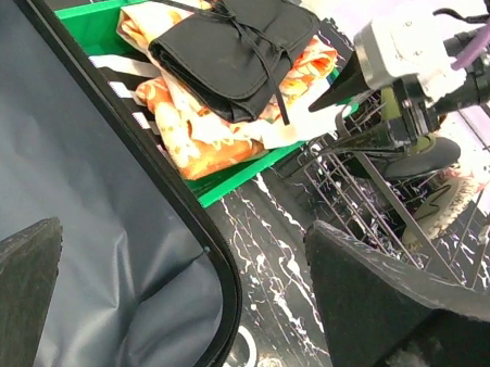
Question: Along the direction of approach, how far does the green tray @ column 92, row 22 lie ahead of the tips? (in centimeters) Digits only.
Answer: 34.0

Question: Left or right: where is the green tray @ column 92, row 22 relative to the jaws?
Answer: left

